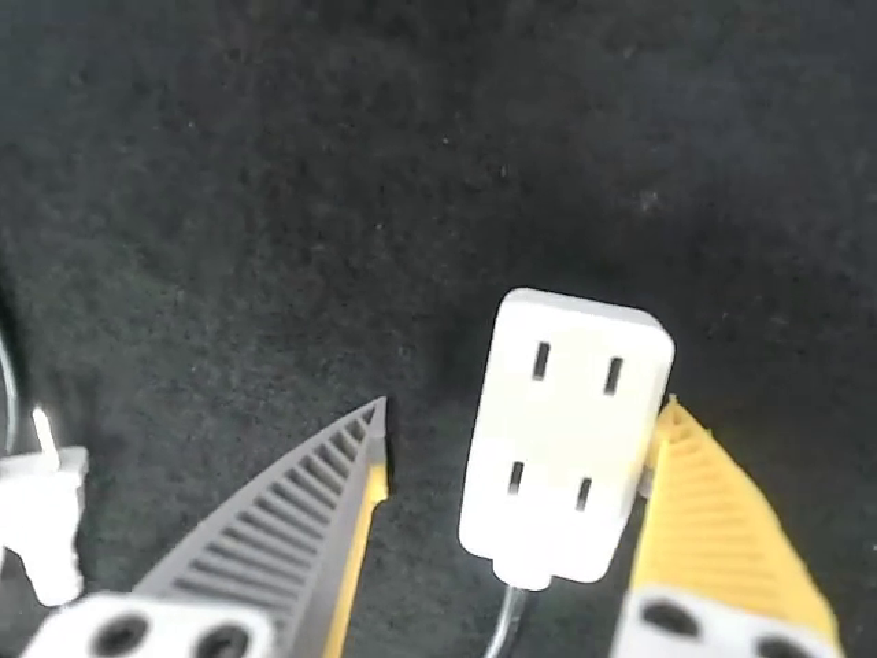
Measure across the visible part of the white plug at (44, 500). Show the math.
Real size ≈ 5.1 cm
Edge pixels: (44, 414), (44, 605)
Size in the image = 605 − 414 = 191 px
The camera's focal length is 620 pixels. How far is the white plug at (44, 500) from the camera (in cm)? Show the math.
Depth = focal length × real size ÷ size in the image = 620 × 5.1 ÷ 191 = 16.6 cm
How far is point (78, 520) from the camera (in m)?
0.156
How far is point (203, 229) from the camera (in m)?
0.137
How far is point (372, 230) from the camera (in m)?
0.129
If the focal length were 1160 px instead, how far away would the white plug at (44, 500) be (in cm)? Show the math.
Depth = focal length × real size ÷ size in the image = 1160 × 5.1 ÷ 191 = 31.0 cm
